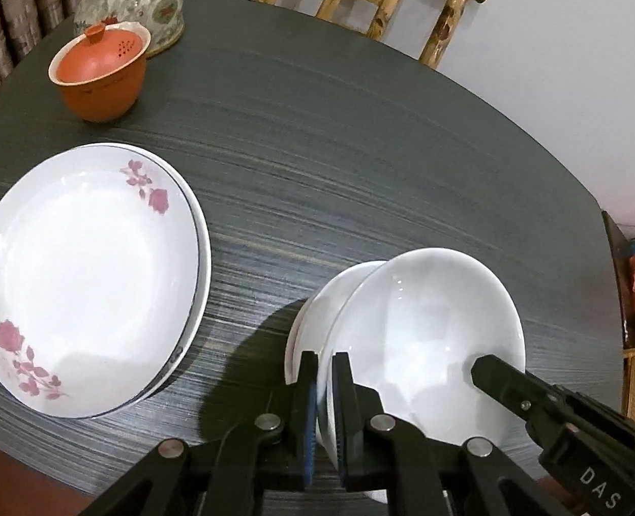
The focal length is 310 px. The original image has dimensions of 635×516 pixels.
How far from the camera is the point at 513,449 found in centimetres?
25.3

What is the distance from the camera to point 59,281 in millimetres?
154

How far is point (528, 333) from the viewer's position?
30.9 cm

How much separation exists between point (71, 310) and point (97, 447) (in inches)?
3.79

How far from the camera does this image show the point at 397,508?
0.153ft

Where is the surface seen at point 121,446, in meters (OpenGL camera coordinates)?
(-0.134, -0.125, -0.152)

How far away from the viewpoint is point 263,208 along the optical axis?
245 millimetres

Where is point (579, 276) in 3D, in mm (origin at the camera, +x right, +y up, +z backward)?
(464, -25, -407)

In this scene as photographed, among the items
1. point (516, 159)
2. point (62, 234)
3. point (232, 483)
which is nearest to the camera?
point (232, 483)

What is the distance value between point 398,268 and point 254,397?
0.451 ft

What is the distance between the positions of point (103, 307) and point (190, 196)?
9.4 centimetres

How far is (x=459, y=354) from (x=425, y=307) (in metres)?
0.036

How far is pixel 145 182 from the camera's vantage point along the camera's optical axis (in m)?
0.183

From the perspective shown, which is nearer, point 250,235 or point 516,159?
point 250,235

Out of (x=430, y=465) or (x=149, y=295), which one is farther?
(x=149, y=295)

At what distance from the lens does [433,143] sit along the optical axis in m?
0.350

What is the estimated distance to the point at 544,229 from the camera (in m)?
0.395

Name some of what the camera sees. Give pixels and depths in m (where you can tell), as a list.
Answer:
- dark bench [355,169]: 0.289 m
- orange lidded cup [98,73]: 0.159 m
- flowered teapot [136,11]
